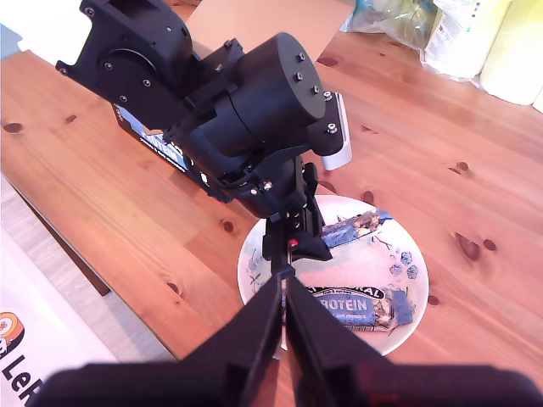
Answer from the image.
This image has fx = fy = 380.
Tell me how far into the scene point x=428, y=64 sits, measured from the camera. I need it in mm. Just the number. 687
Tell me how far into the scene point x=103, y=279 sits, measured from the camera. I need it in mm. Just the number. 430
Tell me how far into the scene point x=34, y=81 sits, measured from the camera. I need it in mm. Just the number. 666
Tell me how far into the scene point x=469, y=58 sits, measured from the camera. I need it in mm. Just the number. 631
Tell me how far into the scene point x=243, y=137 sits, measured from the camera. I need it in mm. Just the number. 258
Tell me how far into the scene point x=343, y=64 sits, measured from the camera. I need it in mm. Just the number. 699
